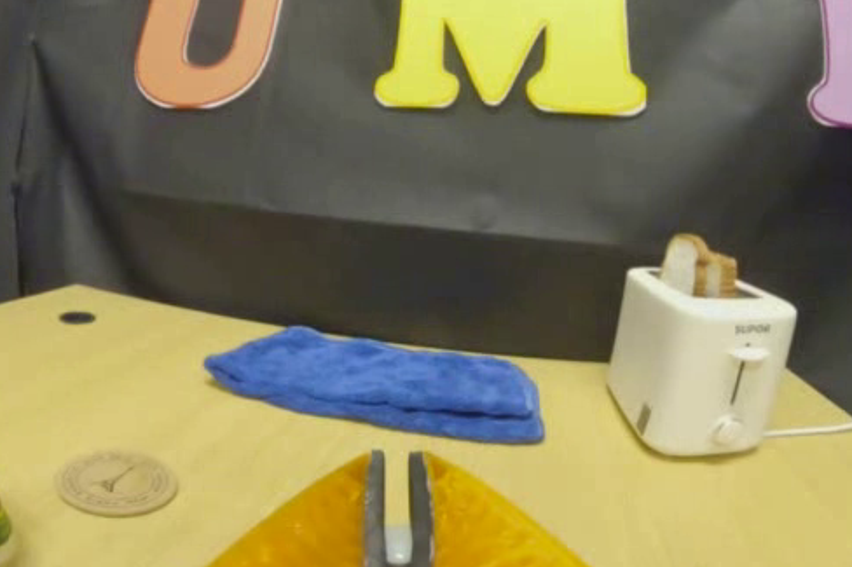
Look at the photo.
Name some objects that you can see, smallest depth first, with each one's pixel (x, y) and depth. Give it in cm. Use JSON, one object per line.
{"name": "round wooden coaster", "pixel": [105, 482], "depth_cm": 32.4}
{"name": "white toaster", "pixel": [690, 374], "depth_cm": 40.8}
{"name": "blue towel", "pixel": [297, 368], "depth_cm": 57.5}

